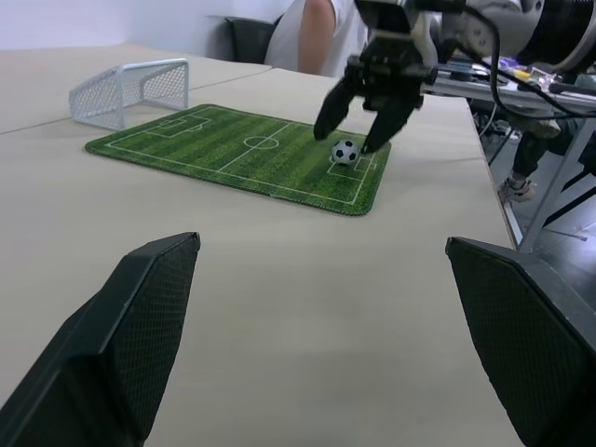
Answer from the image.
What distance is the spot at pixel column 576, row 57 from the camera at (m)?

About 0.305 meters

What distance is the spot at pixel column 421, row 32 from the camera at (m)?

About 0.276 meters

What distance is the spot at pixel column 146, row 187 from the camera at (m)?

About 0.243 meters

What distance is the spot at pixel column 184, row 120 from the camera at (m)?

About 0.374 meters

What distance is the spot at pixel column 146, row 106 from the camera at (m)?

About 0.403 meters

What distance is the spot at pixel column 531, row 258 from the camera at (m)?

About 0.075 meters

